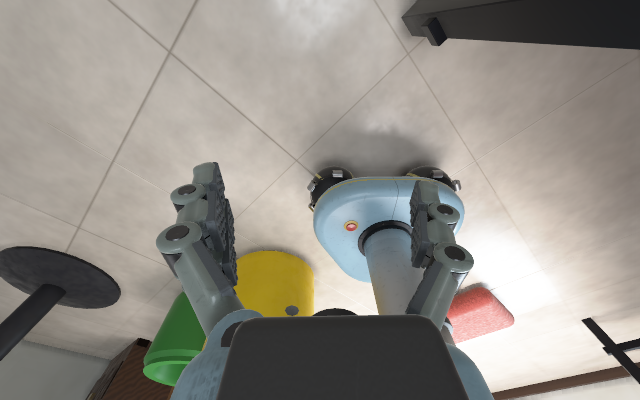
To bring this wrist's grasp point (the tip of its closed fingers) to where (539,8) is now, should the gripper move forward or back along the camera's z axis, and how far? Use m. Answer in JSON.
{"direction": "forward", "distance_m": 0.100}

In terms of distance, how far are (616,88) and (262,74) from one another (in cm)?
115.3

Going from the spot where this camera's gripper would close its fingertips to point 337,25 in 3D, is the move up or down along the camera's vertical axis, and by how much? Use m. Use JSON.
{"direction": "up", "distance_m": 0.484}

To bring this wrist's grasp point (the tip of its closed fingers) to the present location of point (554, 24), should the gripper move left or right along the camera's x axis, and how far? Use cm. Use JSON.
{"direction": "right", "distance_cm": 25.3}

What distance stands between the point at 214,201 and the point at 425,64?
2.666ft

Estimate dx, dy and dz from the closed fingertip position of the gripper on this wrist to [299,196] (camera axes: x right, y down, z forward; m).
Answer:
(-0.090, -0.010, 0.839)

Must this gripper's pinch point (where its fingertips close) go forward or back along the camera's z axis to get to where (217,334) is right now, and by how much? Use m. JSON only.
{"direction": "back", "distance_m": 0.091}

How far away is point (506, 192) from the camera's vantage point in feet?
3.242

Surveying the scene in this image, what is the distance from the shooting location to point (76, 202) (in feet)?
3.238

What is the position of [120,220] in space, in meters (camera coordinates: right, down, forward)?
(-0.931, 0.096, 1.053)

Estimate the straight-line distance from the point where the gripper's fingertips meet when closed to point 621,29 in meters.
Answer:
0.299

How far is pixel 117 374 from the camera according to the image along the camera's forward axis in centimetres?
160.4

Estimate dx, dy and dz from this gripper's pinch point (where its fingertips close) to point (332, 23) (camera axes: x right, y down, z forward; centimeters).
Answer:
(3.5, -48.7, 48.3)

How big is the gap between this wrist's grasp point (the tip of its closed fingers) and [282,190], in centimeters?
83.5

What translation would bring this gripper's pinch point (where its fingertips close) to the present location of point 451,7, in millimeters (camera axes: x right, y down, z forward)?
(231, -333, 251)

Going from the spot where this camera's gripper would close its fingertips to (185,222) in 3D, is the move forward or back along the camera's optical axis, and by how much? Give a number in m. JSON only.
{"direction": "back", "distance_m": 0.058}

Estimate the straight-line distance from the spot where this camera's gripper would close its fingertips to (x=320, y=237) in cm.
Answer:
64.1

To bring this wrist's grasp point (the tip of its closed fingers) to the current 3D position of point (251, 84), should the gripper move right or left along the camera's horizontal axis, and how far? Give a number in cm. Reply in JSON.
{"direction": "left", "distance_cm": 21.8}

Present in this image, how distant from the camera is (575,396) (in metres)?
2.488

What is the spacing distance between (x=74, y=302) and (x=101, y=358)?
3.622 feet
